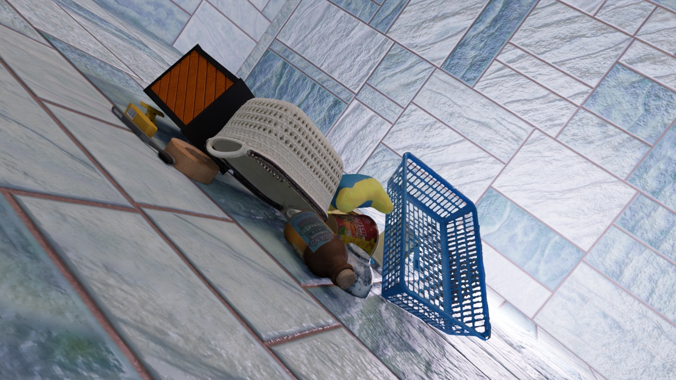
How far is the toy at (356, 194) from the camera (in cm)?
101.5
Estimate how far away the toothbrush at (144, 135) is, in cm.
79.0
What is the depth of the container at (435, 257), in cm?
103.5
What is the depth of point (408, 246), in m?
1.12
